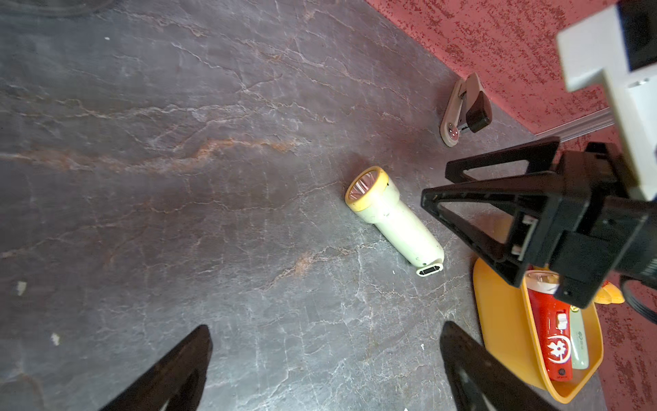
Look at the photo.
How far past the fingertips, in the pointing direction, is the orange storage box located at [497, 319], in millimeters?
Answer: 127 millimeters.
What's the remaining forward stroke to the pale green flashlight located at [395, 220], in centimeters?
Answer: Estimated 12.3 centimeters.
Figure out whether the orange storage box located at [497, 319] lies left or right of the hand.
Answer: Should be right.
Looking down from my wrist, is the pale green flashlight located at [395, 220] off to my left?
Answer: no
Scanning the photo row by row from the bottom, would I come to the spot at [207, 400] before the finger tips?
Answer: Yes.
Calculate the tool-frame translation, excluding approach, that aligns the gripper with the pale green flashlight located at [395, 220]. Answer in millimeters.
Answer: Go 65 millimeters right and 22 millimeters down.
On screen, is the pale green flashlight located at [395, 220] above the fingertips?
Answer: Yes.
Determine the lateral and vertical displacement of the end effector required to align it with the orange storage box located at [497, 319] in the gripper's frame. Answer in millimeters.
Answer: It's 208 millimeters right and 155 millimeters down in the gripper's frame.
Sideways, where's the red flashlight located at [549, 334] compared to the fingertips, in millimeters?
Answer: My estimate is 263 millimeters right.
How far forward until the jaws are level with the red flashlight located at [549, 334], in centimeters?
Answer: About 11.4 centimeters.
